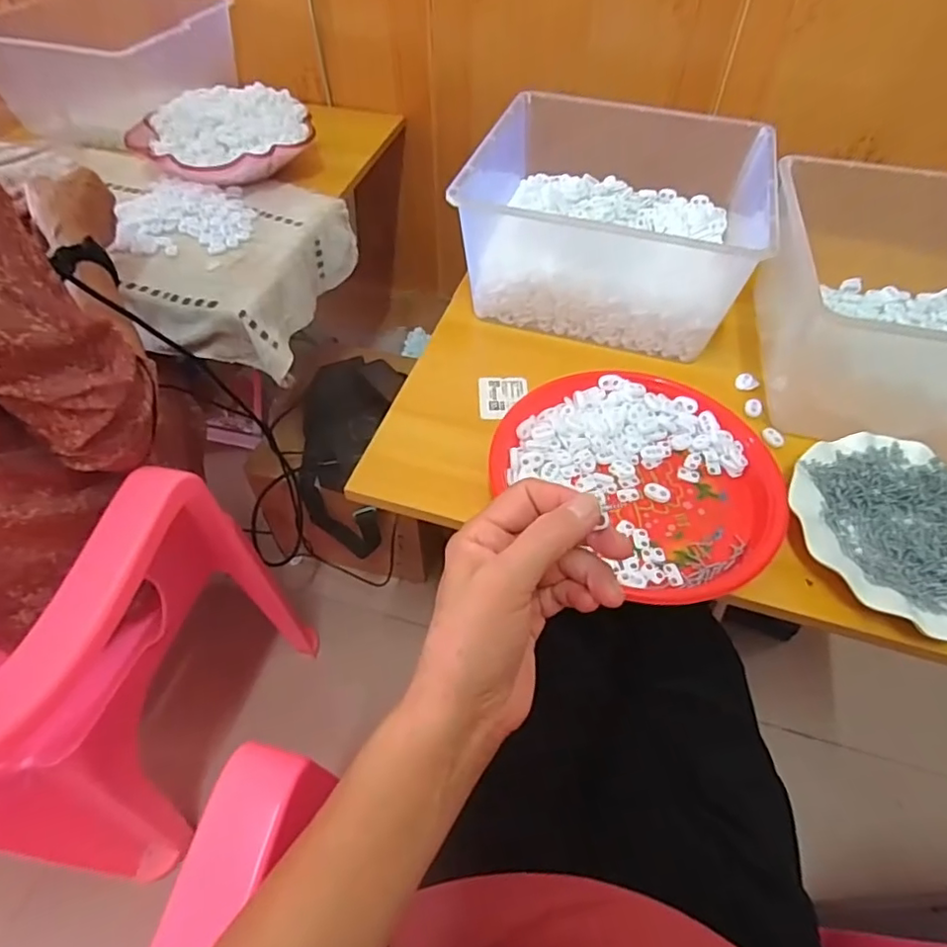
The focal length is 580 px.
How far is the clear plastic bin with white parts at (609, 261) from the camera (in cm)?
64.3
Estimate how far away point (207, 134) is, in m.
0.802
